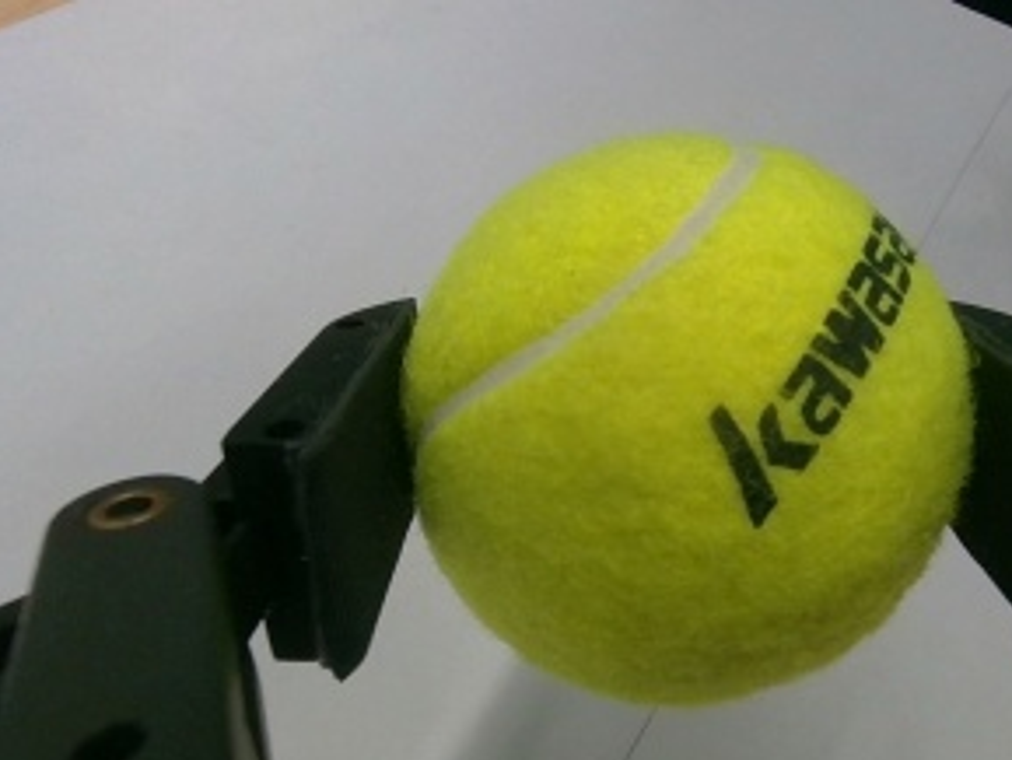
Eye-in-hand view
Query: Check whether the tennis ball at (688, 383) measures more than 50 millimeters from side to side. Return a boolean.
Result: True
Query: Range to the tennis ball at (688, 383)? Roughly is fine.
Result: Estimated at 3 inches.
